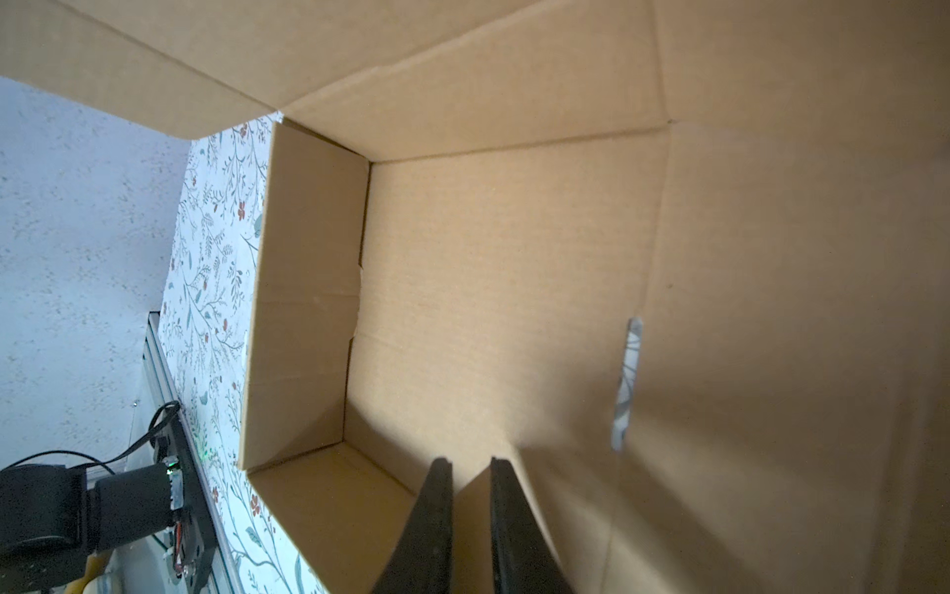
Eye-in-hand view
1. Quick one: lateral offset from the jaws to the box at pixel (684, 164)?
[A] 0.057 m right
[B] 0.057 m left
[A] 0.057 m right
2. Tool frame: the box at pixel (684, 164)'s up/down offset from the tool axis?
[A] 0.076 m up
[B] 0.076 m down
[A] 0.076 m up
3. How far ahead along the tool axis is the box at pixel (684, 164) from the TCP?
[A] 0.059 m
[B] 0.032 m
[B] 0.032 m
